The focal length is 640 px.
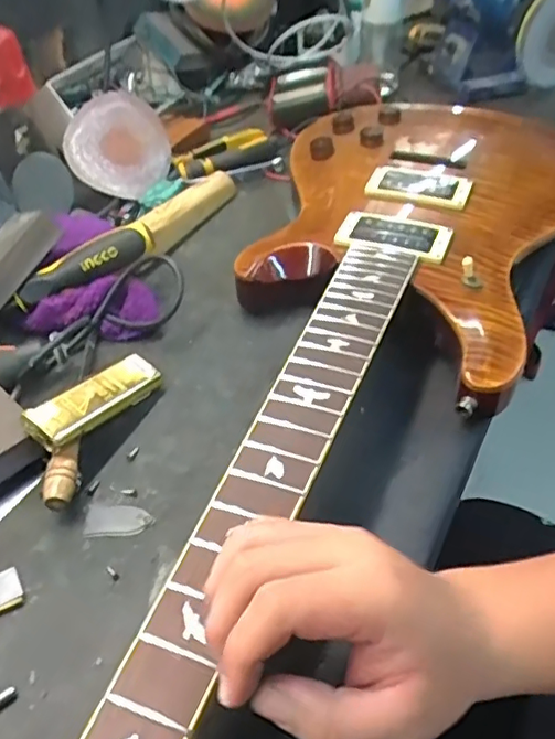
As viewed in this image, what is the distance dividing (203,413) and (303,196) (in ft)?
0.85

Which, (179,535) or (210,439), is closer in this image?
(179,535)

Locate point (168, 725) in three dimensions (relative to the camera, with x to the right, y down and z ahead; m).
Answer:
(-0.048, 0.158, 0.278)

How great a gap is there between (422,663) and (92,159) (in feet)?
1.94

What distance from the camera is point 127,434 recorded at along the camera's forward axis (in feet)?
1.58

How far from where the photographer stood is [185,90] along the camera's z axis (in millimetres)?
844

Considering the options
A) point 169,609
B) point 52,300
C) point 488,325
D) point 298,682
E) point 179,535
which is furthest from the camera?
point 52,300

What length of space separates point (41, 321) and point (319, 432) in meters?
0.29

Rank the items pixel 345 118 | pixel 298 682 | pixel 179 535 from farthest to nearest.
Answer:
pixel 345 118 → pixel 179 535 → pixel 298 682

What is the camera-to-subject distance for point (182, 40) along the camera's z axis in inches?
31.91

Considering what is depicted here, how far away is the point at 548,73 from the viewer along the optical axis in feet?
2.54

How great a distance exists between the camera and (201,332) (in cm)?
56.2

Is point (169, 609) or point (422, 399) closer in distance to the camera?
point (169, 609)

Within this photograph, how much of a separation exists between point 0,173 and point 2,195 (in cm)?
2.8

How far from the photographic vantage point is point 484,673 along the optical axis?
296 millimetres

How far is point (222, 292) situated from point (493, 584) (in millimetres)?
367

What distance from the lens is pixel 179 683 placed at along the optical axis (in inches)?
11.41

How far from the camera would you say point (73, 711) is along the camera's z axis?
0.34 m

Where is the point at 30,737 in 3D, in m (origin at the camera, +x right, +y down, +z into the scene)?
(-0.133, 0.198, 0.337)

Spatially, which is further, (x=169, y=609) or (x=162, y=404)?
(x=162, y=404)

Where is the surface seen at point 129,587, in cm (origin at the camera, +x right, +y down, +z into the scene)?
(-9.3, 13.7, 39.6)

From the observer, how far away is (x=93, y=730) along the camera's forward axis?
0.916 feet

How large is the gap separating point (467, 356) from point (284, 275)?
0.18 metres
